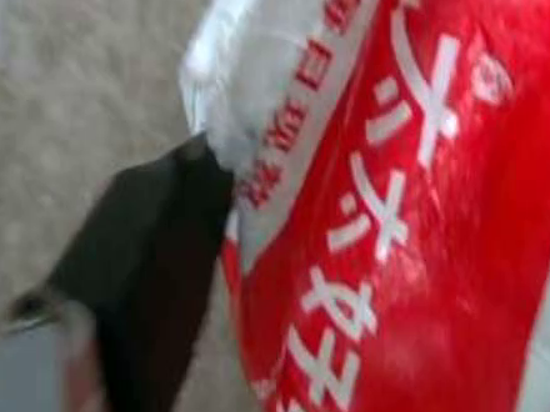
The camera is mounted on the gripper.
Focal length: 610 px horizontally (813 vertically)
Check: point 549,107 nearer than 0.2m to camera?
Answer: Yes
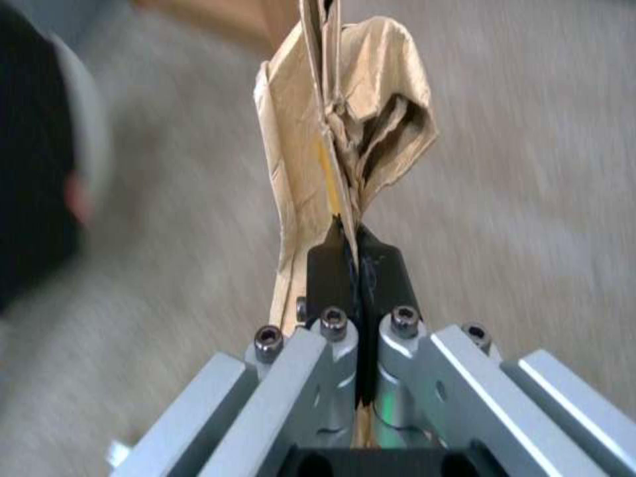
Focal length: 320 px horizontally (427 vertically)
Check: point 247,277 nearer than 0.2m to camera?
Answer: No
